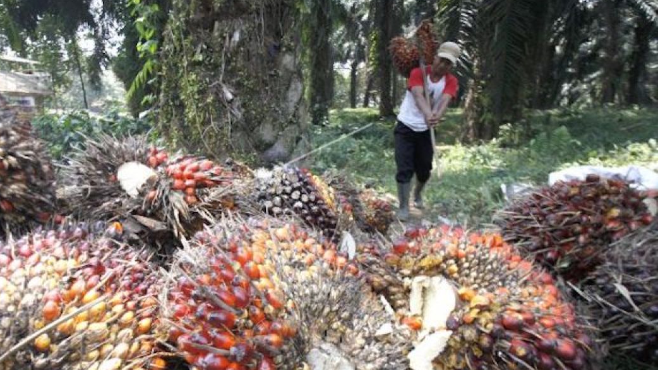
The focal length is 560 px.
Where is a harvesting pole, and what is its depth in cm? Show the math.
Pixel: (428, 103)
Edge pixels: (416, 35), (439, 177)
Apparent size = √((439 - 416)² + (177 - 35)²) = 144 px
Physical size ≈ 123.5 cm
Distance = focal length · physical size / apparent size = 560 · 123.5 / 144 = 480.3 cm
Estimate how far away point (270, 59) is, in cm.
393.4
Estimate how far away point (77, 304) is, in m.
2.099
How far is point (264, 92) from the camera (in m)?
3.920
